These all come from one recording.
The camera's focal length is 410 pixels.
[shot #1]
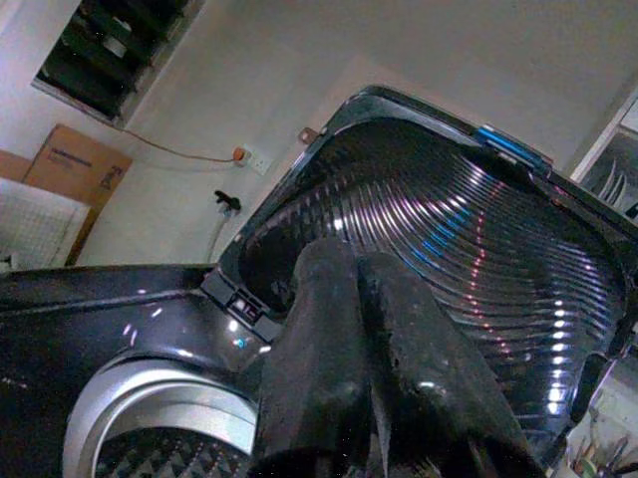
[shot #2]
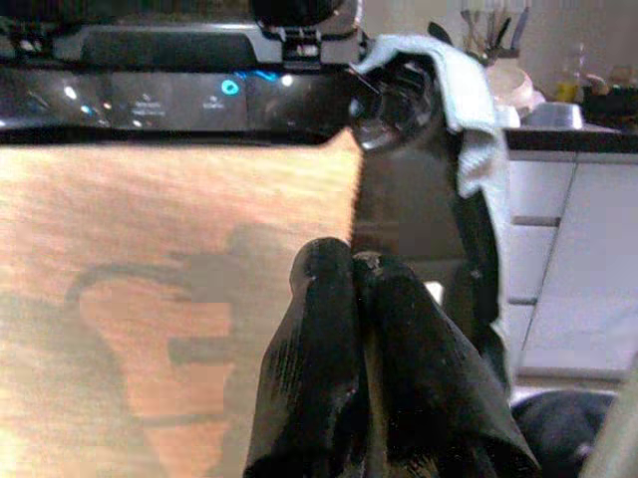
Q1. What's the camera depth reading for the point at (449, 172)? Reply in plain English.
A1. The estimated depth of the point at (449, 172) from the camera is 18 centimeters.

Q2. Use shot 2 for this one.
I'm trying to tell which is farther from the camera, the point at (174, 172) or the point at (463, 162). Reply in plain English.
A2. Between the point at (463, 162) and the point at (174, 172), the one that lies farther from the camera is the point at (463, 162).

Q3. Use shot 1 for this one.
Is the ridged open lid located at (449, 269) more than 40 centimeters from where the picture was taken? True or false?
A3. True.

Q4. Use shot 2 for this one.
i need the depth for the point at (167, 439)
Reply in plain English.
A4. Relative to the camera, the point at (167, 439) sits at a depth of 20 centimeters.

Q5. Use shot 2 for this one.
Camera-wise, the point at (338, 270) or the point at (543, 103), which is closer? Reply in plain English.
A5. Of the two, the point at (338, 270) and the point at (543, 103), the one nearest the camera is the point at (338, 270).

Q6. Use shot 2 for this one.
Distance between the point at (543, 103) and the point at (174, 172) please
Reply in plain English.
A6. A straight line from the point at (543, 103) to the point at (174, 172) would be 112 centimeters long.

